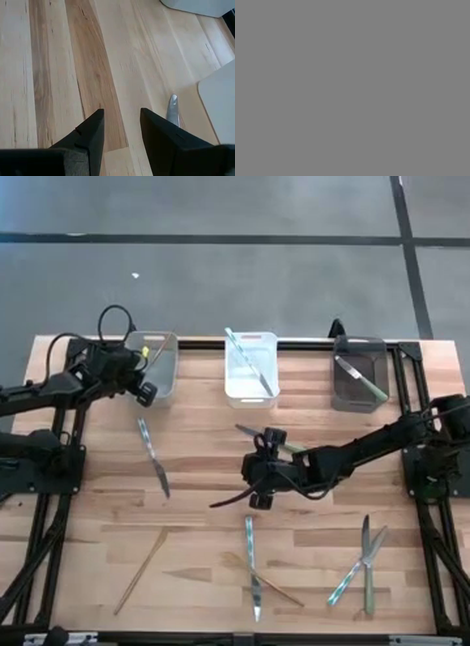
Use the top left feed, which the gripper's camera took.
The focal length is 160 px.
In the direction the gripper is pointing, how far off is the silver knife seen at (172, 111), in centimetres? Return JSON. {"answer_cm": 9.2}
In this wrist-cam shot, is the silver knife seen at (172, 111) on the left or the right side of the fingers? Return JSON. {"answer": "right"}
